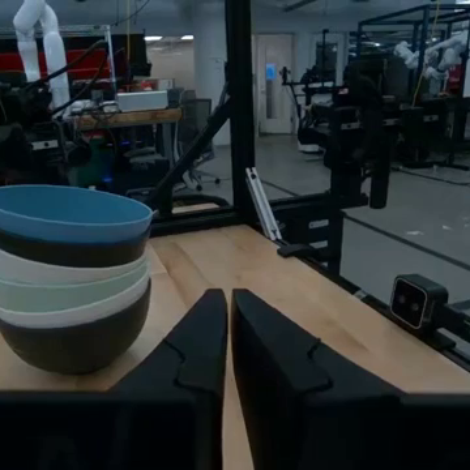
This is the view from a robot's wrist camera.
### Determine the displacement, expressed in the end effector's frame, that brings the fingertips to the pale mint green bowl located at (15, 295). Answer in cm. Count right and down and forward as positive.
(-16.0, 10.7, 21.3)

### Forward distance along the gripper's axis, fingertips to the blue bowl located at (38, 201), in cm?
30.8

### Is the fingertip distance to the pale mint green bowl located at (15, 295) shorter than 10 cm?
no

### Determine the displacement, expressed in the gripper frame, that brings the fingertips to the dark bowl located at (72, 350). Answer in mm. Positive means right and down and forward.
(-118, 160, 214)

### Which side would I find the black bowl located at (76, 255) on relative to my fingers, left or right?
left

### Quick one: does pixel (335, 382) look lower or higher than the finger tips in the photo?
lower

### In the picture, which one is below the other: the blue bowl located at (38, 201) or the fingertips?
the fingertips

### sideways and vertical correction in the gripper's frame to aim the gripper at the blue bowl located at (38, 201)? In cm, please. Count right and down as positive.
(-16.7, 5.2)

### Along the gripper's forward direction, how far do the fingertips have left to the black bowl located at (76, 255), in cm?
21.2

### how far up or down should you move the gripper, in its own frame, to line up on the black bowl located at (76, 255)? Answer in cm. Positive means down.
7.0

